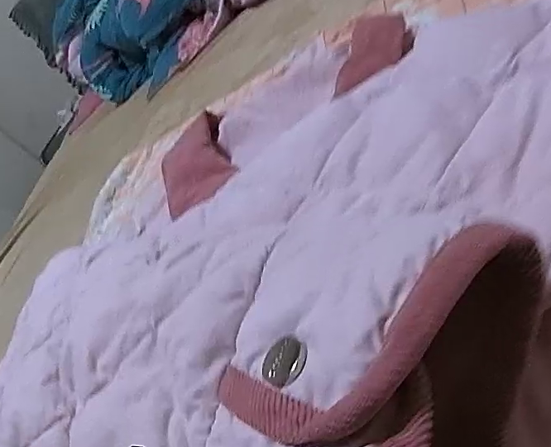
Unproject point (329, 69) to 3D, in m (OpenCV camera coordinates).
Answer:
(0.039, -0.124, 0.395)

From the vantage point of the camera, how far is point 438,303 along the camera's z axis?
0.112m

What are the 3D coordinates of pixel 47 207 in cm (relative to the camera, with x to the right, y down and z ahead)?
(-57.8, -5.9, 119.8)

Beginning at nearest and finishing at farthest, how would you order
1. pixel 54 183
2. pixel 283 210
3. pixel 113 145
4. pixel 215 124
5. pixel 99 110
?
pixel 283 210
pixel 215 124
pixel 113 145
pixel 54 183
pixel 99 110

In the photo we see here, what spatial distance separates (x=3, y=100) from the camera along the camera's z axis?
2539mm

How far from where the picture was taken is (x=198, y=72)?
35.55 inches

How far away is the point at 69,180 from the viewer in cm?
120.3

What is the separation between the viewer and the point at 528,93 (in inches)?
7.18

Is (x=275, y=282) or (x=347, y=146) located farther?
(x=347, y=146)

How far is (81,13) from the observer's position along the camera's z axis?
4.781 ft

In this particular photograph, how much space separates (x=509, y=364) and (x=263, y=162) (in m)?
0.197

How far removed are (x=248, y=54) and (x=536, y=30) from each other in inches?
22.99

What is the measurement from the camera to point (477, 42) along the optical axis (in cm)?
23.3

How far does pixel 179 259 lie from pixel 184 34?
0.959 meters

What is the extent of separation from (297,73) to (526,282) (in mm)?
331

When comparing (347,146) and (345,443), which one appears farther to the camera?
(347,146)

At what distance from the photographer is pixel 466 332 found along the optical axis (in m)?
0.120

